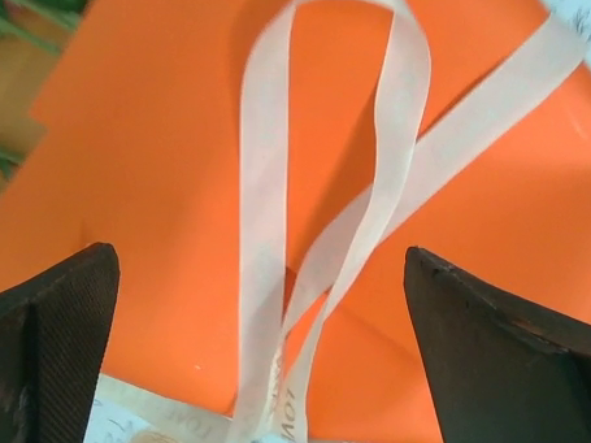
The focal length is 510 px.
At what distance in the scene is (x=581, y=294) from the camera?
0.848 feet

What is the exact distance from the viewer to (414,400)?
10.87 inches

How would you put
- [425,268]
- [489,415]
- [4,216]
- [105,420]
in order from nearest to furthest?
1. [489,415]
2. [425,268]
3. [4,216]
4. [105,420]

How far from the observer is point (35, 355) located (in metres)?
0.09

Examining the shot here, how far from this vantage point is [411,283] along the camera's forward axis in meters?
0.14

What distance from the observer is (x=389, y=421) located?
282mm

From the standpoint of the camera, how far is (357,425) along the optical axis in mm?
284

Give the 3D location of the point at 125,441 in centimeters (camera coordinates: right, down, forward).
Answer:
(-11.1, 14.2, 32.9)

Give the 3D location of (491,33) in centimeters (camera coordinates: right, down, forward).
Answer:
(9.0, -8.7, 23.5)

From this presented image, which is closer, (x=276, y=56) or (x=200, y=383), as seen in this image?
(x=276, y=56)

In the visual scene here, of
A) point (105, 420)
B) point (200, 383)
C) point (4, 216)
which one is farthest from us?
point (105, 420)

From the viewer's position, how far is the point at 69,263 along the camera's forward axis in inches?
4.87

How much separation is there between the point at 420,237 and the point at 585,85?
0.10m

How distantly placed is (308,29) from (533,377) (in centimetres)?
20.0

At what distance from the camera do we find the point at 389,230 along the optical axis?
0.26 meters

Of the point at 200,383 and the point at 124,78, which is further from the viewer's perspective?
the point at 200,383

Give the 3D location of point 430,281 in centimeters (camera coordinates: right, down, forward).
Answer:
(3.3, 1.4, 12.8)

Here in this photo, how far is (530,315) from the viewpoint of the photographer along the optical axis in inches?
3.76

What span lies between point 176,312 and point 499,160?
7.01 inches

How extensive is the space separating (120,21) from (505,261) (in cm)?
22.3

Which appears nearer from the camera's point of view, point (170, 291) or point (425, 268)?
point (425, 268)

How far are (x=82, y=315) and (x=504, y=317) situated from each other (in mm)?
91

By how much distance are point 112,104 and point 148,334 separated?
0.396 feet
